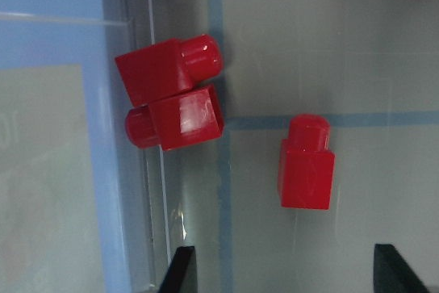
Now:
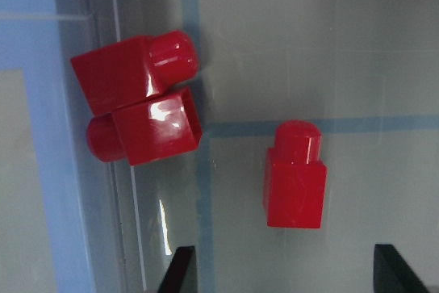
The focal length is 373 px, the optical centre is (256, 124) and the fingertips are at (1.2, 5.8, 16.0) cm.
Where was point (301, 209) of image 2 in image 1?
[311, 192]
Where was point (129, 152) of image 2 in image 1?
[161, 139]
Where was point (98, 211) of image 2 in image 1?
[132, 192]
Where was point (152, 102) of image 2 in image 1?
[182, 95]
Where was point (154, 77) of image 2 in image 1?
[185, 74]
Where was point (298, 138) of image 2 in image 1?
[310, 128]
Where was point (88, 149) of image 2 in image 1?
[126, 136]
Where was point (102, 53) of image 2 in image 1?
[141, 53]
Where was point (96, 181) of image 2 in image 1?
[131, 165]
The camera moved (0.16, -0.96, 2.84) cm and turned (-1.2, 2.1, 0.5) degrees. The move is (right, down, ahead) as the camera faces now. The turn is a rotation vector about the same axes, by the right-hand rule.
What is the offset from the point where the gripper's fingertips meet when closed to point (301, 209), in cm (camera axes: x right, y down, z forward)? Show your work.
Same point in image 1: (311, 192)
Lens distortion: small
Without the rotation = (311, 192) rotated by (1.2, -2.1, -0.5) degrees = (297, 183)
Disparity in y = 183 - 209 = -26 px
Pixels from centre = 183 - 124 = 59 px
Depth = (focal length × move down - pixels from centre × move ahead) / disparity = (373 × (-0.96) - 59 × 2.84) / (-26) = (-358.08 - 167.56) / (-26) = -525.64 / (-26) = 20.2 cm
Right of the camera = (x - centre x) × depth / focal length = (301 - 256) × 20.2 / 373 = 2.4 cm
Down from the camera = (y - centre y) × depth / focal length = (209 - 124) × 20.2 / 373 = 4.6 cm
Offset = (right, down, depth) - fingertips = (2.4, 4.6, 20.2) - (1.2, 5.8, 16.0) = (1.2, -1.2, 4.2) cm
Between the fingers? no
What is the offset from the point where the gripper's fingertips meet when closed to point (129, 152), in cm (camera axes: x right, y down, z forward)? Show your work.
Same point in image 1: (161, 139)
Lens distortion: small
Without the rotation = (161, 139) rotated by (1.2, -2.1, -0.5) degrees = (146, 132)
Disparity in y = 132 - 152 = -20 px
Pixels from centre = 132 - 124 = 8 px
Depth = (focal length × move down - pixels from centre × move ahead) / disparity = (373 × (-0.96) - 8 × 2.84) / (-20) = (-358.08 - 22.72) / (-20) = -380.8 / (-20) = 19.0 cm
Right of the camera = (x - centre x) × depth / focal length = (129 - 256) × 19.0 / 373 = -6.5 cm
Down from the camera = (y - centre y) × depth / focal length = (152 - 124) × 19.0 / 373 = 1.4 cm
Offset = (right, down, depth) - fingertips = (-6.5, 1.4, 19.0) - (1.2, 5.8, 16.0) = (-7.7, -4.4, 3.0) cm
Between the fingers? no
